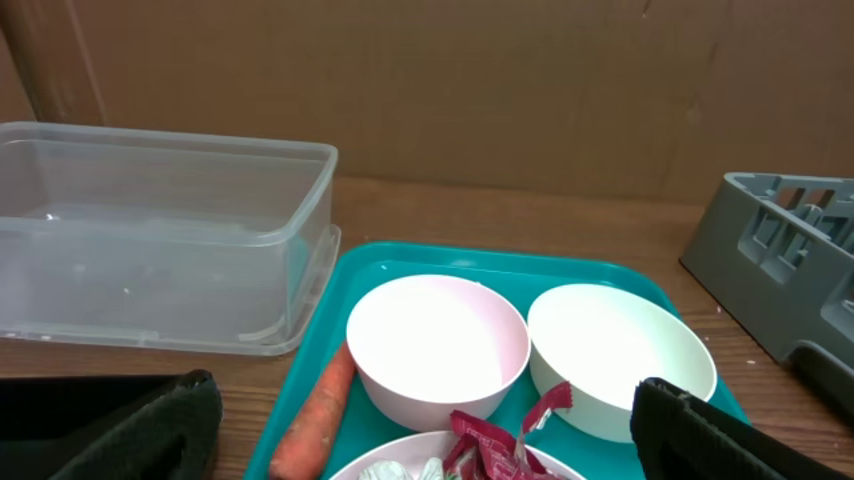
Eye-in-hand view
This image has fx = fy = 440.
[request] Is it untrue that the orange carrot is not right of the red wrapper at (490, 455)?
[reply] No.
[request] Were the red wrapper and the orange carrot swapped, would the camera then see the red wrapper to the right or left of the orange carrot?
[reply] Left.
